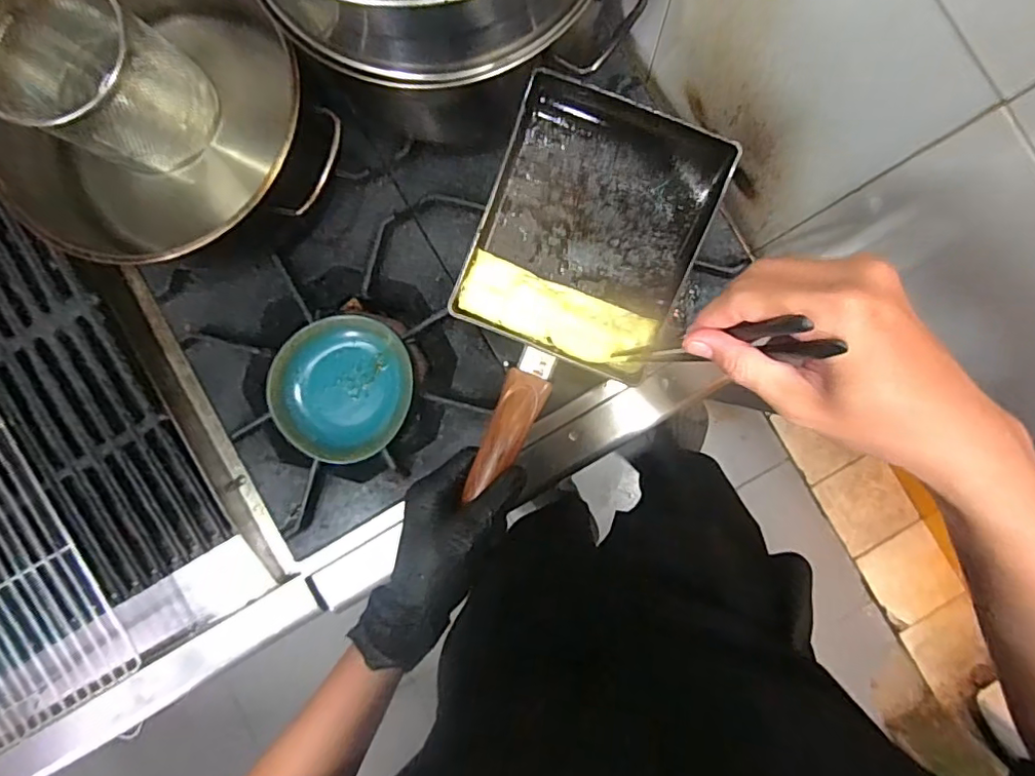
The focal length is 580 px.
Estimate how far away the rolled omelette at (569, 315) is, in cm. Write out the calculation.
Edges: (462, 278), (646, 355)
True size ~ 14.8 cm
Size in the image = sqrt((646 - 462)**2 + (355 - 278)**2) = 199 px
Distance = focal length * true size / size in the image = 580 * 14.8 / 199 = 43.1 cm
